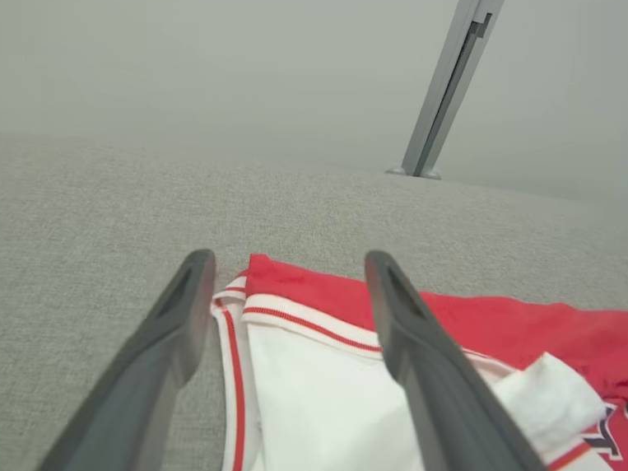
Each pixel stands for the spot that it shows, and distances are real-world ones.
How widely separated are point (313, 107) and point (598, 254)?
464 mm

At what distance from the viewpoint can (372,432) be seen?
0.172m

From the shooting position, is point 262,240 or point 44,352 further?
point 262,240

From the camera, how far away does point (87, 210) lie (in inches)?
10.92

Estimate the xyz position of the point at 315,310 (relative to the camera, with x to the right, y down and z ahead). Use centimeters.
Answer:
(0.1, 3.9, 21.2)

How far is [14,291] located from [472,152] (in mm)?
717

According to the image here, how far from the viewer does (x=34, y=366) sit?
0.178m

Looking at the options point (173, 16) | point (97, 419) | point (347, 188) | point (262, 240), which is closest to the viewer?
point (97, 419)

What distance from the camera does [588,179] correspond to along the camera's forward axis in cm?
77.9

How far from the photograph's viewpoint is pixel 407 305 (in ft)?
0.285

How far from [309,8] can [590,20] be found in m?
0.430

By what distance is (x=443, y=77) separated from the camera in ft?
2.128

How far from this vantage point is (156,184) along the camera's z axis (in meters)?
0.327

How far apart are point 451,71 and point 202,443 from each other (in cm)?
65.0

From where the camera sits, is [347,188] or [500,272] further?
[347,188]

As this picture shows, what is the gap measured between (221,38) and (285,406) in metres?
0.576

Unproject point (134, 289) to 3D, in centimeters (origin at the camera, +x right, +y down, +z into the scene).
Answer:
(-10.1, 3.0, 22.4)

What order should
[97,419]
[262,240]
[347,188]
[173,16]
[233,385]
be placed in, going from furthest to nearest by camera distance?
[173,16]
[347,188]
[262,240]
[233,385]
[97,419]

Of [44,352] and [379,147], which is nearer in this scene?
[44,352]

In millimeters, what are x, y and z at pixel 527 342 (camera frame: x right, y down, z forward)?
(121, 61, 231)

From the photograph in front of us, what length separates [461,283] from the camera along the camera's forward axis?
0.274 metres

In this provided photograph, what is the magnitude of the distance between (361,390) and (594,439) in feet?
0.373

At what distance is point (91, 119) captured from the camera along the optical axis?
663 mm
